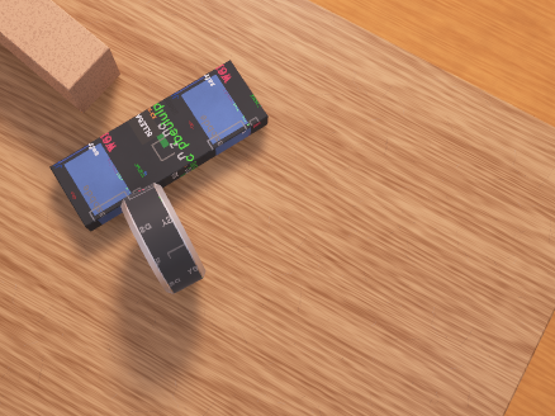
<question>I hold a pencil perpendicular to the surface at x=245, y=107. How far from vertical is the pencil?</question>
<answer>around 0°</answer>
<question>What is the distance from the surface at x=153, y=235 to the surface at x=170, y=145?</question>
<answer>around 11cm</answer>
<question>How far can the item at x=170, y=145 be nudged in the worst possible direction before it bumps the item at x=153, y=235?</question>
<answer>around 1cm</answer>
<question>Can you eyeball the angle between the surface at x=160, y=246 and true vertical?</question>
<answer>around 73°</answer>
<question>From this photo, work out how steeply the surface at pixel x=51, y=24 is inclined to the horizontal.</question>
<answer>around 0°</answer>
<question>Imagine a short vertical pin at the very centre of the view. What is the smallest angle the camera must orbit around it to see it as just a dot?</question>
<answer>around 13°</answer>
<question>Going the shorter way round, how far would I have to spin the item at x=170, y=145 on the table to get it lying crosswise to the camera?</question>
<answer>around 33°</answer>
